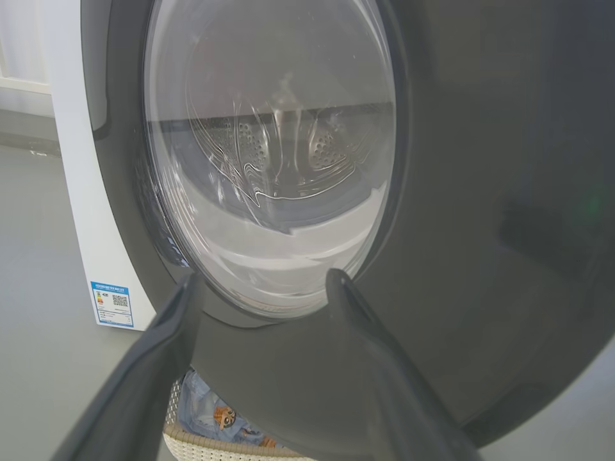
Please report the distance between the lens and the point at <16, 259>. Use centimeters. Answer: 66.5 centimeters
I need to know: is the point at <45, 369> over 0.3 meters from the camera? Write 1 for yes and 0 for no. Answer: 1
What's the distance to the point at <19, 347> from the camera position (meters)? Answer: 0.509 meters
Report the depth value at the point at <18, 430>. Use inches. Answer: 16.3 inches
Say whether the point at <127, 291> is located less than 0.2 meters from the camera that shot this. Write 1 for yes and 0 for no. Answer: 0
